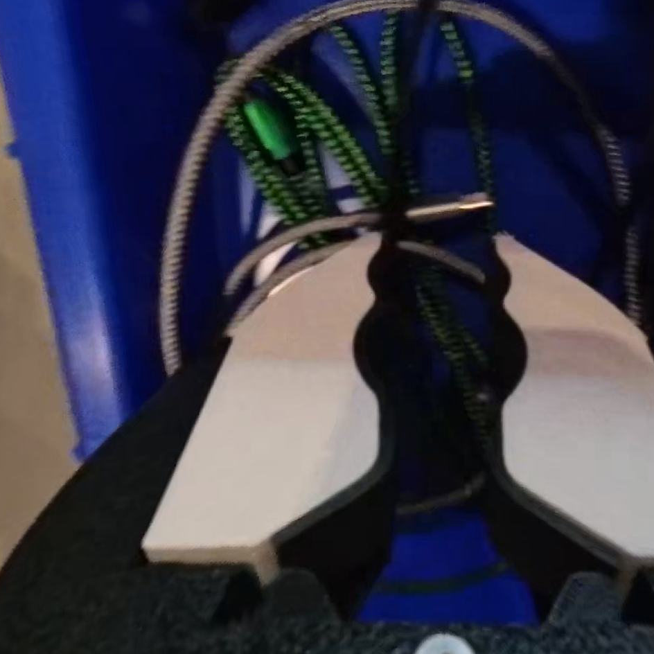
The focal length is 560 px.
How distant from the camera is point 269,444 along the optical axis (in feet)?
0.262

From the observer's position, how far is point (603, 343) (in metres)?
0.087

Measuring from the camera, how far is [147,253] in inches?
5.81

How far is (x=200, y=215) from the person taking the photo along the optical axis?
16.6 centimetres

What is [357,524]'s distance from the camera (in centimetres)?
7.3

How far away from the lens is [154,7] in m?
0.139

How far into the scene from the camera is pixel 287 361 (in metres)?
0.093

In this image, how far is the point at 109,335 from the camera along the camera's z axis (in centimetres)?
14.2
